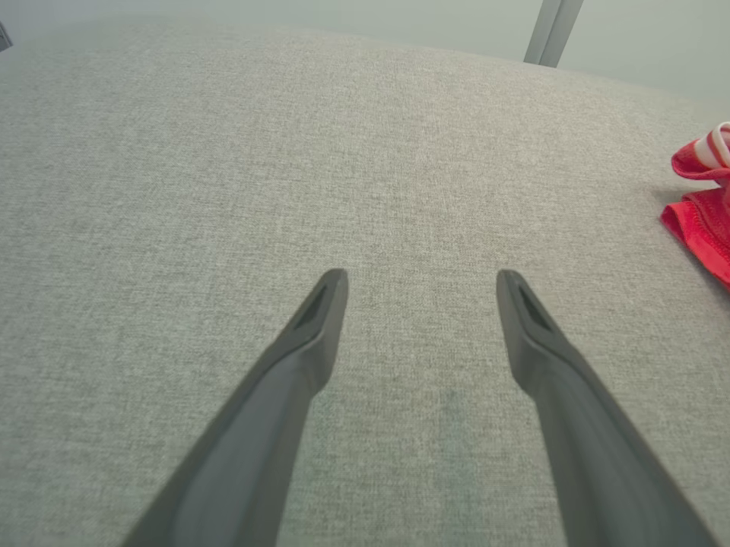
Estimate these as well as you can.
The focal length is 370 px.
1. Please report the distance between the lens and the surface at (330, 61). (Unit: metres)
0.290 metres
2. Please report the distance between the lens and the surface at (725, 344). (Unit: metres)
0.148 metres
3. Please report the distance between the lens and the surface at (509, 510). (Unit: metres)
0.117 metres
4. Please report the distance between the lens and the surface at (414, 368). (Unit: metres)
0.139 metres
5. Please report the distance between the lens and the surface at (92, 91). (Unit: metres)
0.237 metres
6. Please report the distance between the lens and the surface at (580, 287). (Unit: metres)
0.163 metres
